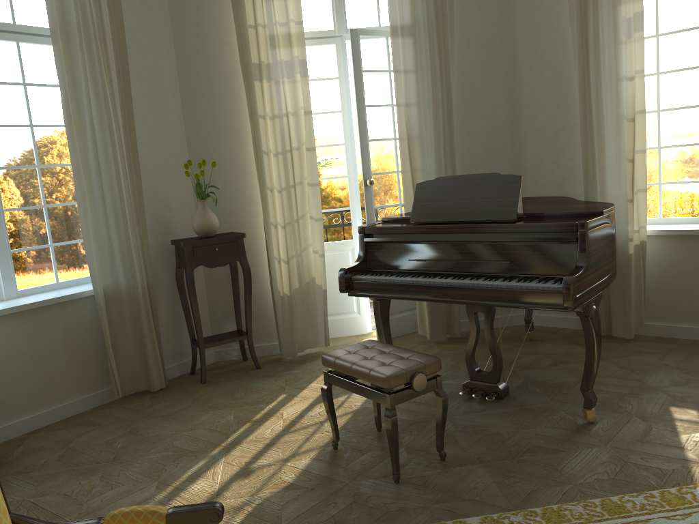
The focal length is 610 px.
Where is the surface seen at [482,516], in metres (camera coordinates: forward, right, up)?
(2.61, 0.57, -1.09)

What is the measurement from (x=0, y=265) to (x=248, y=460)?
2299 millimetres

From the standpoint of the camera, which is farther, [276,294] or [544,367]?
[276,294]

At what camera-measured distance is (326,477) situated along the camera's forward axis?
3.08 metres

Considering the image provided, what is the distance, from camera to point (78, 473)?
11.1 feet

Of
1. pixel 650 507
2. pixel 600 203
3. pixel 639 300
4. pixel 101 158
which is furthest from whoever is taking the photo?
pixel 639 300

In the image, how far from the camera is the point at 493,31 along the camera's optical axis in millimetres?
5150

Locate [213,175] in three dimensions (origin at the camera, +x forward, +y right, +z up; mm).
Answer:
(5065, -1139, 728)

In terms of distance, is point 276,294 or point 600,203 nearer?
point 600,203

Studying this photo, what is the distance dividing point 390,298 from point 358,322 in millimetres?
1990

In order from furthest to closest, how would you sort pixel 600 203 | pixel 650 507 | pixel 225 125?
pixel 225 125 → pixel 600 203 → pixel 650 507

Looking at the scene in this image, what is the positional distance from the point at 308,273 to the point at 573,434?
8.47ft

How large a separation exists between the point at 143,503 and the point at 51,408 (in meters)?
1.60

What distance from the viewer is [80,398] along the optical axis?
171 inches

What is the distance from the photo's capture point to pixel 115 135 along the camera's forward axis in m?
4.29

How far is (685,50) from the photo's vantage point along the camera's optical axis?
15.3 ft

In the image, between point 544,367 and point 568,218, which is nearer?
point 568,218

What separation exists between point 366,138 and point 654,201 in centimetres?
243

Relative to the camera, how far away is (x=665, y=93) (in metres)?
4.79

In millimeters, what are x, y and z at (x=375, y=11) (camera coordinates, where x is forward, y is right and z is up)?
(5331, 225, 2203)

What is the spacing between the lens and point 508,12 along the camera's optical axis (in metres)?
5.14

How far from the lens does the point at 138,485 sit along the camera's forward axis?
3183 mm

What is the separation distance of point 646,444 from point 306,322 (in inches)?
112
